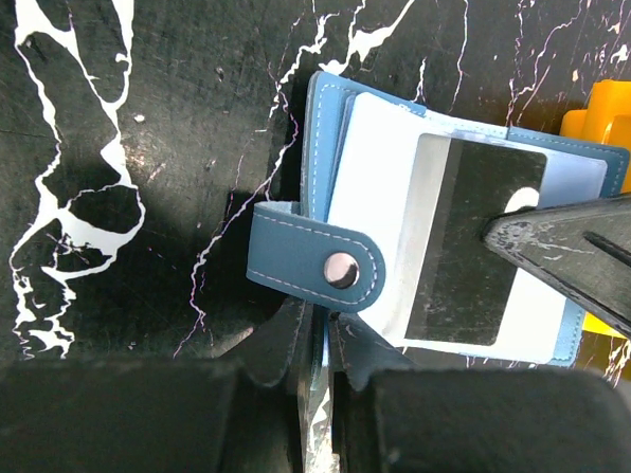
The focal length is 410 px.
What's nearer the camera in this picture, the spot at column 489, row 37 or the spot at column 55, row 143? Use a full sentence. When the spot at column 489, row 37 and the spot at column 55, row 143 are compared by distance to the camera, the closer is the spot at column 55, row 143.
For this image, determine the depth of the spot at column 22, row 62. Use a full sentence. Measured from the camera, the spot at column 22, row 62 is 3.7 inches away.
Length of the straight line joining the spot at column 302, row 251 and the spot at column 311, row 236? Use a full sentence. The distance from the spot at column 302, row 251 to the spot at column 311, row 236 is 0.2 inches.
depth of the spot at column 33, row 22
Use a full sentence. From where the picture was taken, the spot at column 33, row 22 is about 3.7 inches away.
